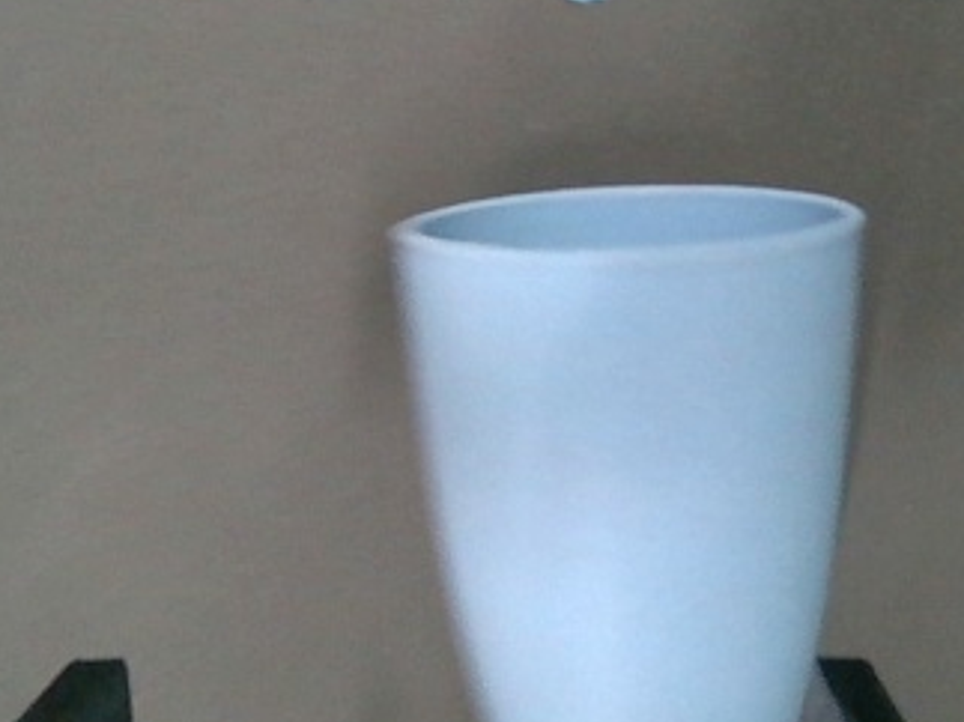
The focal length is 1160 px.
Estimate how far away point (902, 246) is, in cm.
24.2
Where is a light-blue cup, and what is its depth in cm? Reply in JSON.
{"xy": [631, 350], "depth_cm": 21.2}
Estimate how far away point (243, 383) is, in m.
0.235
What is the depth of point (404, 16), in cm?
22.9
